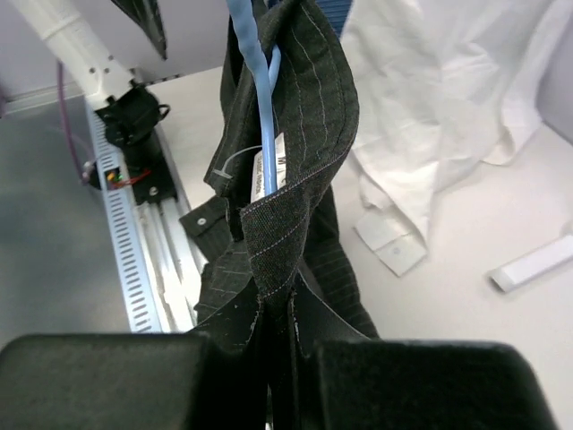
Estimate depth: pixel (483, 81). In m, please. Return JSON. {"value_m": 0.605}
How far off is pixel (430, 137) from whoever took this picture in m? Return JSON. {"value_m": 0.565}
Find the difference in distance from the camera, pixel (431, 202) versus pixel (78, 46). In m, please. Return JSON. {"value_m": 0.125}
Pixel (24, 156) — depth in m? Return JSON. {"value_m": 0.649}
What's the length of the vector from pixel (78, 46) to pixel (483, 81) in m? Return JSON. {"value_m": 0.636}
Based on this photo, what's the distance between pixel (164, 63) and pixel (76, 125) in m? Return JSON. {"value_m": 0.255}
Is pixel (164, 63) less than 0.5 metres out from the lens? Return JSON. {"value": false}
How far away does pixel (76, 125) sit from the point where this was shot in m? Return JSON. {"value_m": 0.696}
